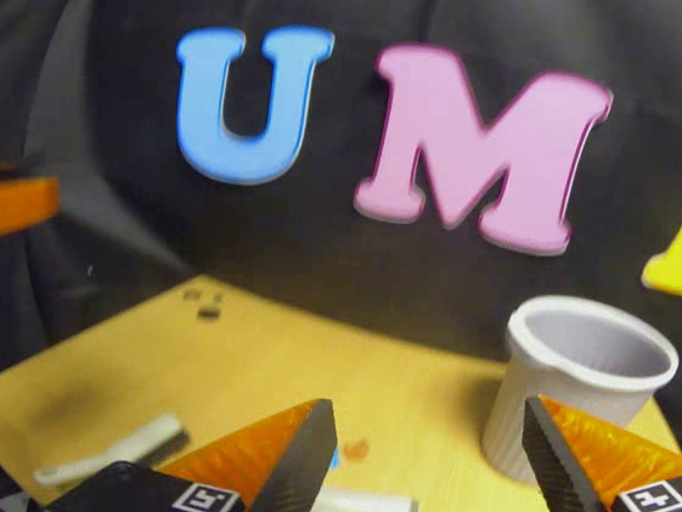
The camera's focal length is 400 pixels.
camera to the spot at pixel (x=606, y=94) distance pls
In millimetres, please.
382 mm.
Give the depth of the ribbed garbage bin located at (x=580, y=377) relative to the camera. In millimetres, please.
315 mm.
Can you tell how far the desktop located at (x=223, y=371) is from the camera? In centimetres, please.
64.2 cm.
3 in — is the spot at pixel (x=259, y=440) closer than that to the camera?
No.
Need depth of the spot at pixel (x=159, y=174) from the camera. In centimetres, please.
64.4 cm.
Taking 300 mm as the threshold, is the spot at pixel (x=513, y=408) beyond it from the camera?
Yes.
